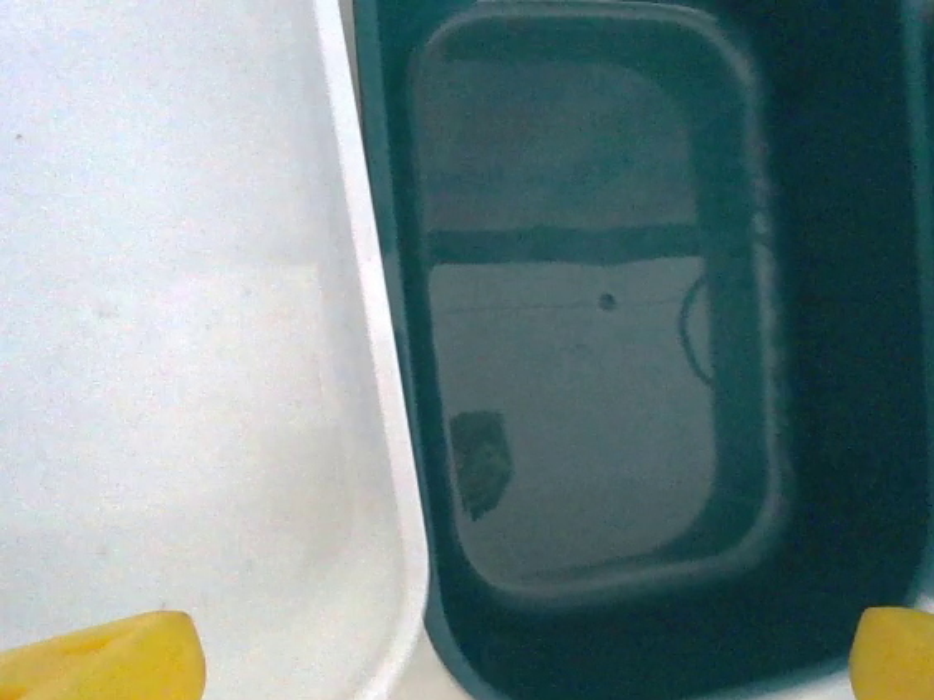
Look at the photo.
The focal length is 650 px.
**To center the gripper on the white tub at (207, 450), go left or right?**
left

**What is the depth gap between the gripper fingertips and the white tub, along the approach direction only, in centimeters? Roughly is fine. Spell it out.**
eleven centimetres

